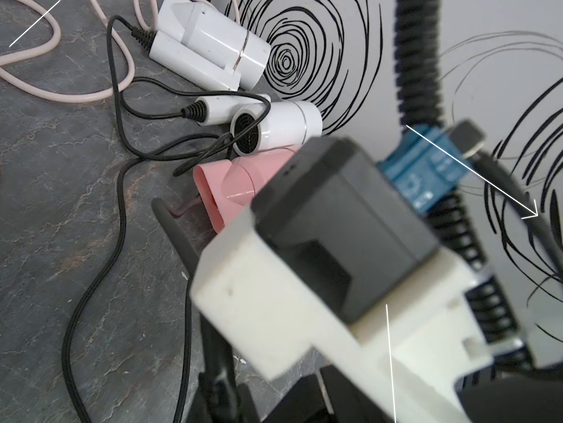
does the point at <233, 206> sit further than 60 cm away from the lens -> No
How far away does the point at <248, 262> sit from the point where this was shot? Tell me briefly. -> The depth is 6.1 cm.
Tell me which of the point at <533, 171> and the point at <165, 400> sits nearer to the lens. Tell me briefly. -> Should be the point at <165, 400>.
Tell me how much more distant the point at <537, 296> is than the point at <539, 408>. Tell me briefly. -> About 42.3 cm further away.
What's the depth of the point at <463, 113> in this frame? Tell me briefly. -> That's 49.0 cm.
